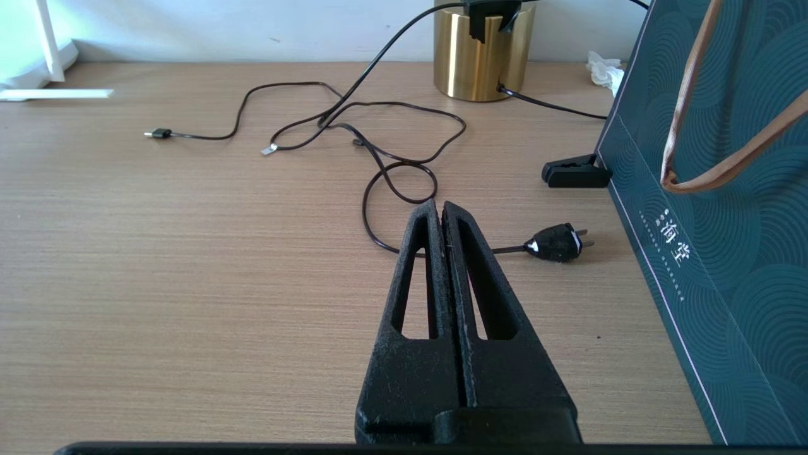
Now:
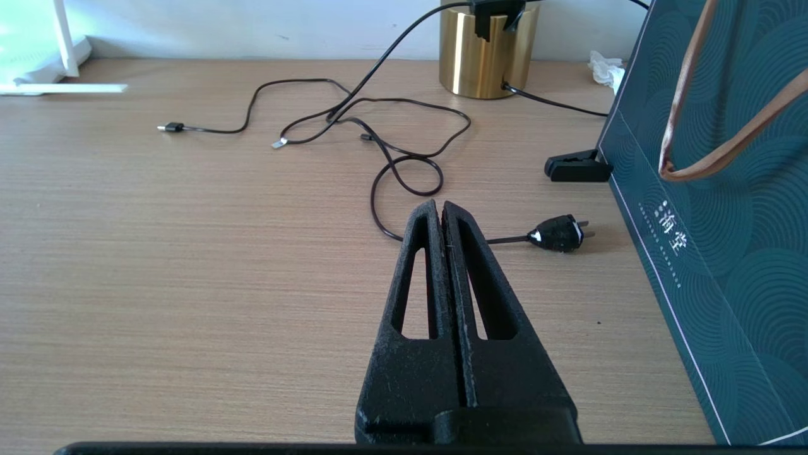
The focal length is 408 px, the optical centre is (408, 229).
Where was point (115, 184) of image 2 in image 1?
[100, 193]
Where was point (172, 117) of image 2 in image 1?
[160, 123]
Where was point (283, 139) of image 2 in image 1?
[273, 145]
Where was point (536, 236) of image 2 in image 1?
[533, 246]
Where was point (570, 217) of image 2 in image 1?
[569, 226]
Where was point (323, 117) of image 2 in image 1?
[314, 122]
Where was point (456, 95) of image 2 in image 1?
[451, 97]
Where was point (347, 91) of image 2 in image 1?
[339, 94]
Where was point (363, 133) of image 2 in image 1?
[355, 138]
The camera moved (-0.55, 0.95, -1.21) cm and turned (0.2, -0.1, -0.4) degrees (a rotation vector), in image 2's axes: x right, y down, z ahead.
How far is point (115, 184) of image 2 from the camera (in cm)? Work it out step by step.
Same point in image 1: (100, 193)
Lens distortion: small
Without the rotation = (100, 193) rotated by (-0.2, 0.1, 0.4) degrees = (101, 192)
Disparity in x = 101 − 115 = -14 px
Pixels from centre = 101 − 408 = -307 px
Depth = (focal length × move right − pixels from centre × move ahead) ÷ disparity = (408 × (-0.55) − (-307) × (-1.21)) ÷ (-14) = (-224.4 − 371.47) ÷ (-14) = -595.87 ÷ (-14) = 42.6 cm
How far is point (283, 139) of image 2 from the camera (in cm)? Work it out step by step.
Same point in image 1: (273, 145)
Lens distortion: small
Without the rotation = (273, 145) rotated by (-0.2, 0.1, 0.4) degrees = (274, 146)
Disparity in x = 274 − 283 = -9 px, too small to triangulate
Depth ≈ 46.2 cm
